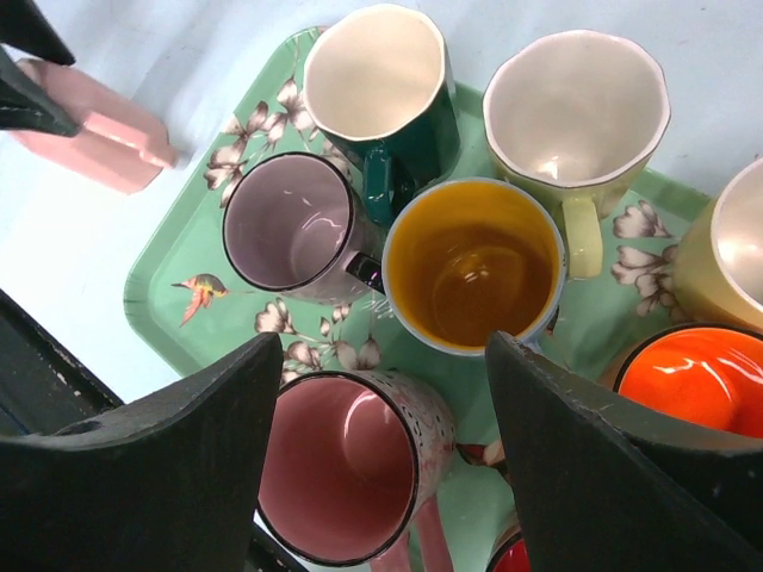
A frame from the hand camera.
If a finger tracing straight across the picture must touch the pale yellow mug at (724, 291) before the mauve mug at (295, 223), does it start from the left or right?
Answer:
Right
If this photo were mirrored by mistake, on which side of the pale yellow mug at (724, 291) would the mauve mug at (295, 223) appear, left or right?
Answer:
Right
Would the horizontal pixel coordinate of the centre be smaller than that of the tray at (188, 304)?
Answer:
No
